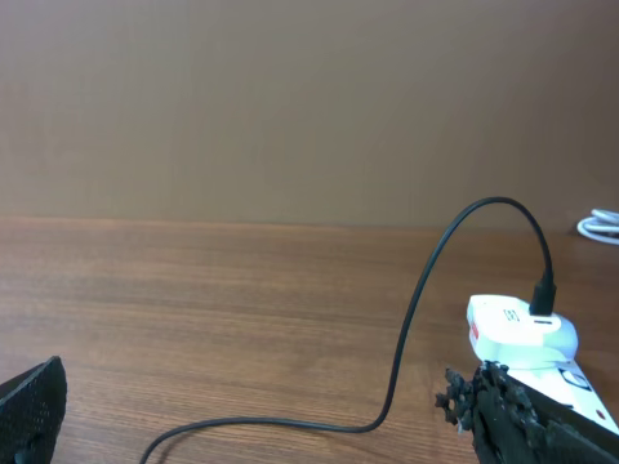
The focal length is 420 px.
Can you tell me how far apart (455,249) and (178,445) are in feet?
1.34

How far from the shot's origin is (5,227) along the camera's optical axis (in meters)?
0.63

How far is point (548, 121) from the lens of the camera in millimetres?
544

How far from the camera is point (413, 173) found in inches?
23.06

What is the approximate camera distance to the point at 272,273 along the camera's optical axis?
50.2cm

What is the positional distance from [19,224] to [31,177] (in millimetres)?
80

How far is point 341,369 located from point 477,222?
35.4 centimetres

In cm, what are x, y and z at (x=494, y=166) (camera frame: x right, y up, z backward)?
(24.1, 8.6, -57.4)

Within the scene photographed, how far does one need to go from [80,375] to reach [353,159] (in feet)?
1.37

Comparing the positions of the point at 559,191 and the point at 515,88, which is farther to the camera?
the point at 559,191

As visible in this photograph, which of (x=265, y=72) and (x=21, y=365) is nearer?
(x=21, y=365)

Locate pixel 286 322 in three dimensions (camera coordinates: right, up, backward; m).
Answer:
(-0.023, -0.090, -0.416)

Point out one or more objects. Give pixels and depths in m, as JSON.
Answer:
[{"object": "socket", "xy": [524, 329], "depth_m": 0.319}]

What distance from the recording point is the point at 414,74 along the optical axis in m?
0.53

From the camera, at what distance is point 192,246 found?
1.859 ft

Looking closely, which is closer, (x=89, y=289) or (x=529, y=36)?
(x=89, y=289)

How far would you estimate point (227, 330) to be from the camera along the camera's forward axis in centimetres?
40.3

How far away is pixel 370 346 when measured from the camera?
1.266 feet
